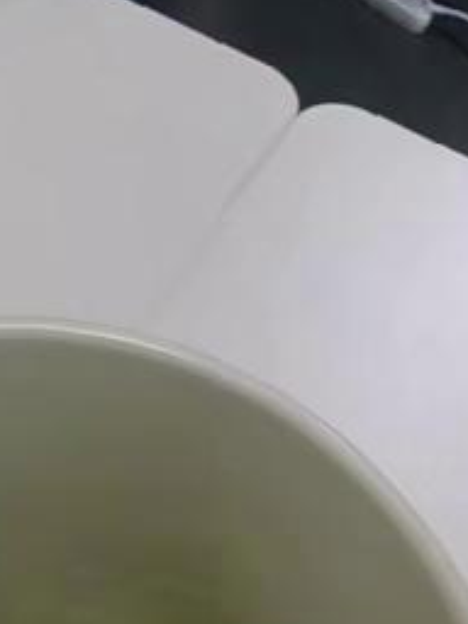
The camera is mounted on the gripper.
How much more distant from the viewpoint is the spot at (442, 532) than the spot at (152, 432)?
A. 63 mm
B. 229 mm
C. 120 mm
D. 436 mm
B
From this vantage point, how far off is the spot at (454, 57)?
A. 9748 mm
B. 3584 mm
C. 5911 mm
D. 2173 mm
D
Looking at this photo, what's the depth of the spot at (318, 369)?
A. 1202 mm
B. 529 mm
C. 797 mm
B
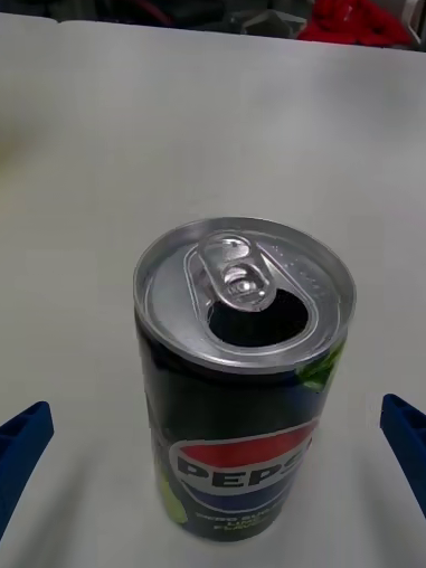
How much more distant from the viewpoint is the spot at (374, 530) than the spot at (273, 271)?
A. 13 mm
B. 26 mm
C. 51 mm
C
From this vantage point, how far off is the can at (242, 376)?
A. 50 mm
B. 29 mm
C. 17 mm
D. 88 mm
D
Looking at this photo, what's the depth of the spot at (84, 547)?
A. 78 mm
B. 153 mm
B
